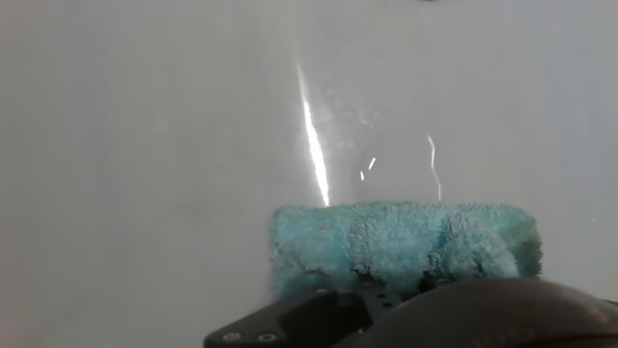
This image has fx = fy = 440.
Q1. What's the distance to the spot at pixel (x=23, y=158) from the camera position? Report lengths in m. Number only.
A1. 0.233

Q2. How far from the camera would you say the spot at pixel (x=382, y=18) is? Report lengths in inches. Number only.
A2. 9.5

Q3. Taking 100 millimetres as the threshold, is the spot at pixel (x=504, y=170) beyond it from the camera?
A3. yes

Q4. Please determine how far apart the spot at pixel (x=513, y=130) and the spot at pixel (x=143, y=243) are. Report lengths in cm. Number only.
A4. 20.5

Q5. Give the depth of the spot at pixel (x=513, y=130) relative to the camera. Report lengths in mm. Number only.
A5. 235

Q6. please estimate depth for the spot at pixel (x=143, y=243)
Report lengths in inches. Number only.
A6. 9.0

